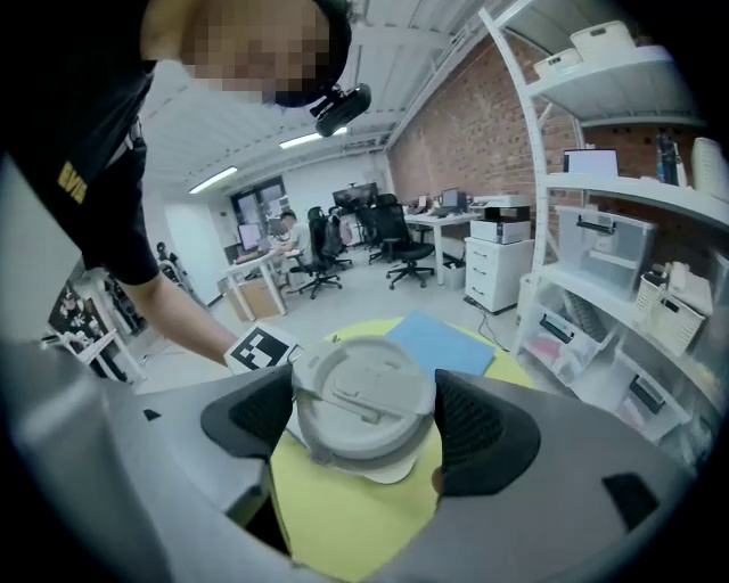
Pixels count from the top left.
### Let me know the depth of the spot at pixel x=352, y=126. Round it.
It's about 2.8 metres away.

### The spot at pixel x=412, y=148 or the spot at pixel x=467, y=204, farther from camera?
The spot at pixel x=412, y=148 is further away.

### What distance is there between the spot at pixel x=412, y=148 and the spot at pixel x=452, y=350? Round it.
Estimated: 3.8 metres.

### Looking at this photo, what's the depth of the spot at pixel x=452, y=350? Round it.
I'd say 0.3 metres.

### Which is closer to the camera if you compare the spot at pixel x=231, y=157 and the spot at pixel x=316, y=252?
I'd say the spot at pixel x=316, y=252.

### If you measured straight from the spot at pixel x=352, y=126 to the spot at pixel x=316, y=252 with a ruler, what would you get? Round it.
2.9 metres

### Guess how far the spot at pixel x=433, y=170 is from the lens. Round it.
2.3 metres, roughly.

